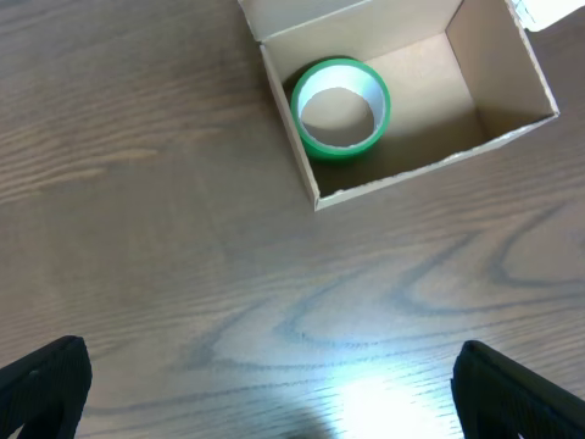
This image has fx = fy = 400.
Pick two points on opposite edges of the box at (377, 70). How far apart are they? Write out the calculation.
Physical size ≈ 19.8 cm
Opposite edges: (277, 106), (517, 21)
Apparent size = √((517 − 277)² + (106 − 21)²) = 255 px
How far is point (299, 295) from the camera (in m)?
0.395
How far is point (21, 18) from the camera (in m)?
0.452
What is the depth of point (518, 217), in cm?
38.0
